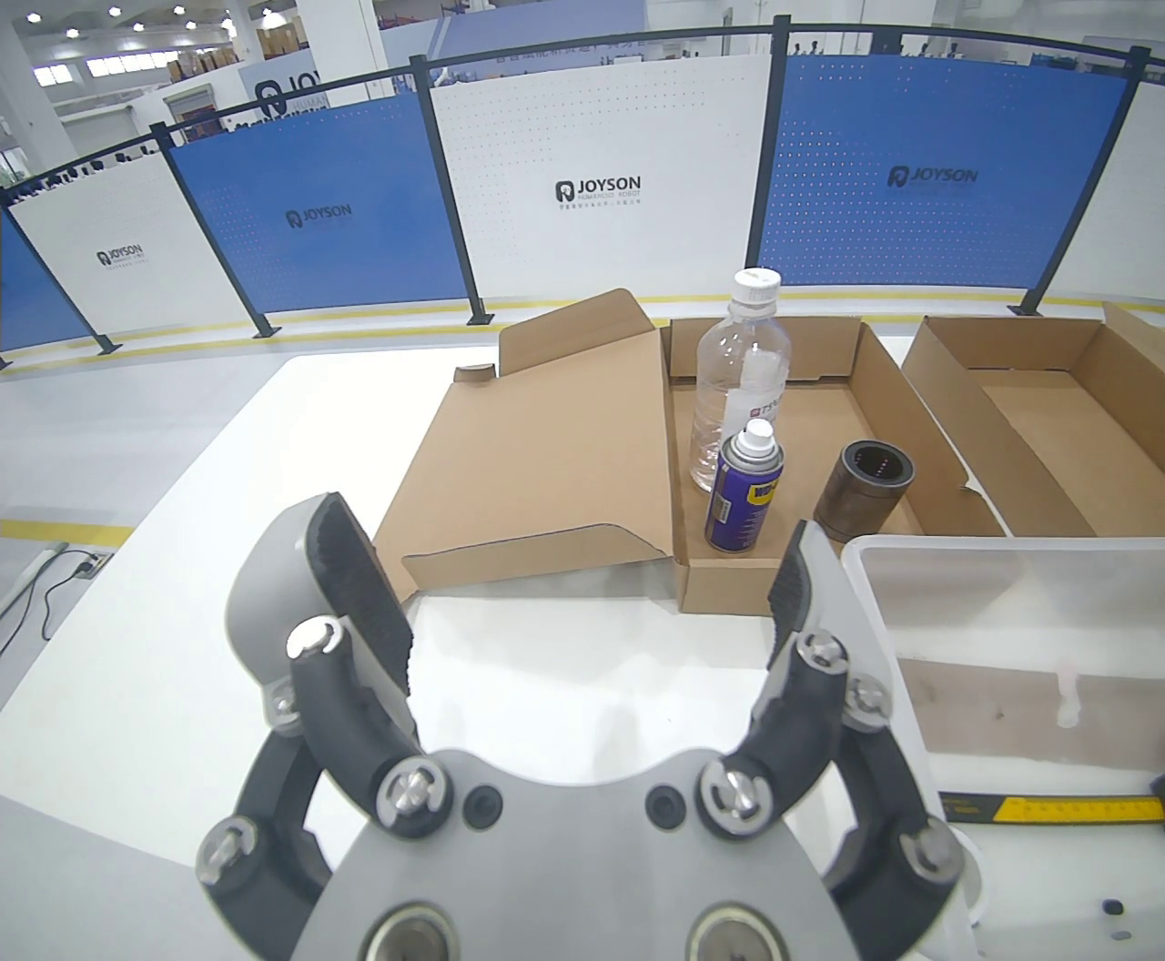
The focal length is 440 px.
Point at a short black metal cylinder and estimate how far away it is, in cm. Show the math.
Location: (871, 461)
Opposite edges: (839, 541), (887, 444)
Span in pixels = sqrt((887 - 839)**2 + (541 - 444)**2) = 108 px
True span ~ 8.2 cm
Distance from the camera = focal length * true span / span in pixels = 440 * 8.2 / 108 = 33.4 cm
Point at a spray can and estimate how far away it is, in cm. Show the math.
Location: (750, 465)
Opposite edges: (715, 477), (774, 492)
Span in pixels = sqrt((774 - 715)**2 + (492 - 477)**2) = 61 px
True span ~ 4.1 cm
Distance from the camera = focal length * true span / span in pixels = 440 * 4.1 / 61 = 29.6 cm
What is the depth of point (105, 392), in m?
2.540
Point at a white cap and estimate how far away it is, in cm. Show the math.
Location: (754, 285)
Opposite edges: (732, 290), (778, 290)
Span in pixels = 778 - 732 = 46 px
True span ~ 2.9 cm
Distance from the camera = focal length * true span / span in pixels = 440 * 2.9 / 46 = 27.7 cm
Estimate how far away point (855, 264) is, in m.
2.111
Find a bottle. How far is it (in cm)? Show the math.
Location: (742, 359)
Opposite edges: (697, 376), (785, 383)
Span in pixels = sqrt((785 - 697)**2 + (383 - 376)**2) = 88 px
True span ~ 6.2 cm
Distance from the camera = focal length * true span / span in pixels = 440 * 6.2 / 88 = 31.0 cm
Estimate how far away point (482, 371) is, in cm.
54.6
